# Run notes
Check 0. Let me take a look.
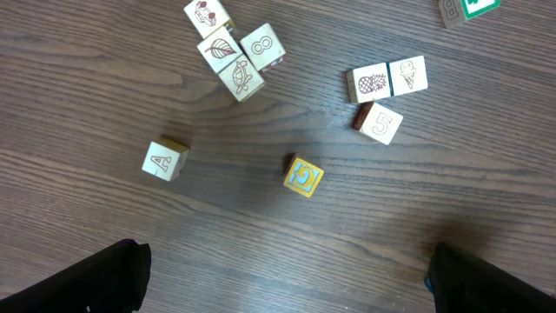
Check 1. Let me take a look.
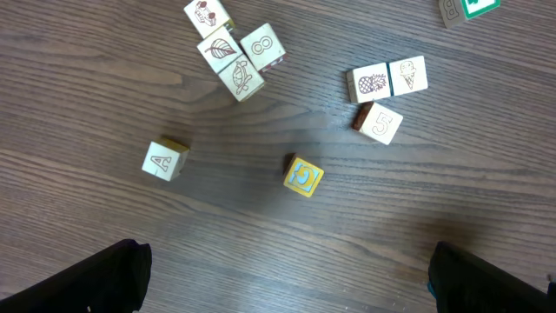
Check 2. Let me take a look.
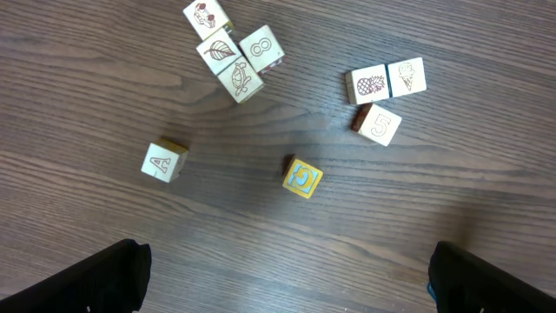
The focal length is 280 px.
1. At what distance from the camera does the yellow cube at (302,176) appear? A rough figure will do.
27 cm
